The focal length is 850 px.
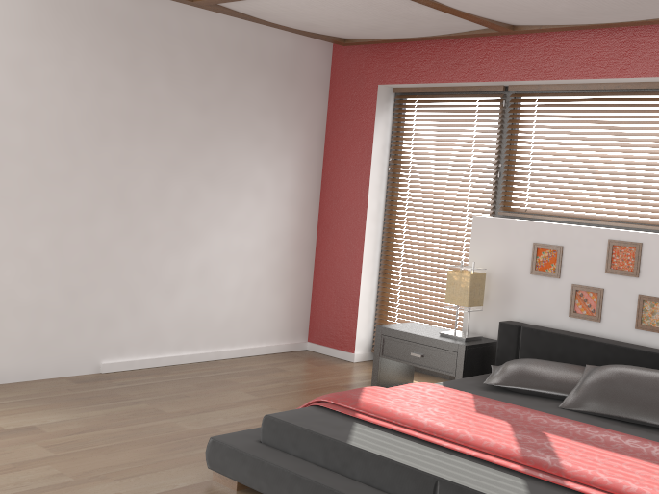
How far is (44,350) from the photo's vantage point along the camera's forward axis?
514cm

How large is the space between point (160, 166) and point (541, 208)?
2528mm

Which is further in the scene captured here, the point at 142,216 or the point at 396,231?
the point at 396,231

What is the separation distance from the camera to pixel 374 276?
6589 mm

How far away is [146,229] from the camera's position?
5.59 m

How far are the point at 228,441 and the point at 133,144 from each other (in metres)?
2.46

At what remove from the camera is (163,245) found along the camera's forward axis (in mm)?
5701

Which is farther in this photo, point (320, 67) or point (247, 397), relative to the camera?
point (320, 67)

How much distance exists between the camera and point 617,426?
13.3 ft

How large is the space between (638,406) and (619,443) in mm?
515

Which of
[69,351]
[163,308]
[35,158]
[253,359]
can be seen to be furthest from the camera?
[253,359]

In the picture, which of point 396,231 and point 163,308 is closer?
point 163,308

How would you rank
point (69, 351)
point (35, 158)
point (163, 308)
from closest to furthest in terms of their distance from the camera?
point (35, 158) < point (69, 351) < point (163, 308)

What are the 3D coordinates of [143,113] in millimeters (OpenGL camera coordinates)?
(-1201, 865, -5471)

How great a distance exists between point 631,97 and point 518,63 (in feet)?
2.45

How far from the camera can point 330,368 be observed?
6215 mm

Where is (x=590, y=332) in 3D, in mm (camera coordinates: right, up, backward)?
(1551, -509, -5129)

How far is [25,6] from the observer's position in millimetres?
4803

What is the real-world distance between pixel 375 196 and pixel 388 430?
10.2ft

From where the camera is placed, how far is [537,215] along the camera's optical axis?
5706 millimetres

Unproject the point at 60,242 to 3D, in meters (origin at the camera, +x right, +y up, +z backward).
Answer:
(-1.63, 0.03, -5.14)

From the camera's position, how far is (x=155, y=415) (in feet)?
15.1

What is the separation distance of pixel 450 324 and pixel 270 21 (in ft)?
8.03
